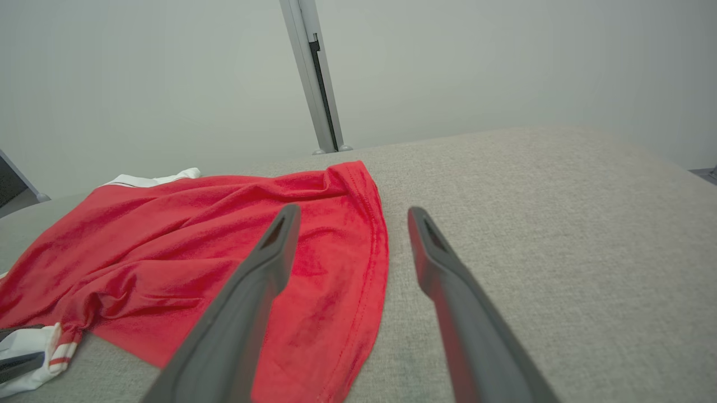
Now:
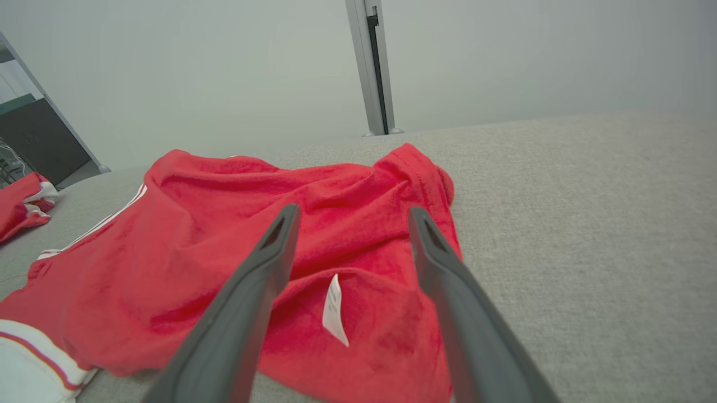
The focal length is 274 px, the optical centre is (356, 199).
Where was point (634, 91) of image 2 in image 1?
[550, 106]
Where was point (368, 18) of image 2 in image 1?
[310, 43]
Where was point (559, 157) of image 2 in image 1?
[467, 169]
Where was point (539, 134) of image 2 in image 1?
[455, 149]
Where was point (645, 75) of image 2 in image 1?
[557, 92]
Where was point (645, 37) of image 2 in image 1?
[554, 59]
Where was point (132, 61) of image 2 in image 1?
[72, 86]
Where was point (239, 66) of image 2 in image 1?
[185, 89]
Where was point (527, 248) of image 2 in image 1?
hidden
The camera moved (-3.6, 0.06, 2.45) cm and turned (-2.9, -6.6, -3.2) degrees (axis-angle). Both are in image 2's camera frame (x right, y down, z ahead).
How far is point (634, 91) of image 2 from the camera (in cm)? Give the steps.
Same point in image 1: (550, 106)
Lens distortion: too large to triangulate
Depth ≈ 50.3 cm
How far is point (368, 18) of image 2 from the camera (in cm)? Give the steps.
Same point in image 1: (310, 43)
Lens distortion: small
Without the rotation = (310, 43) rotated by (2.9, 6.6, 3.2) degrees = (350, 24)
Disparity in x = 350 − 368 = -18 px
Pixels from centre = 350 − 356 = -6 px
Depth = (focal length × move right − pixels from centre × move ahead) / disparity = (274 × (-3.6) − (-6) × 2.45) / (-18) = (-986.4 − (-14.7)) / (-18) = -971.7 / (-18) = 54.0 cm
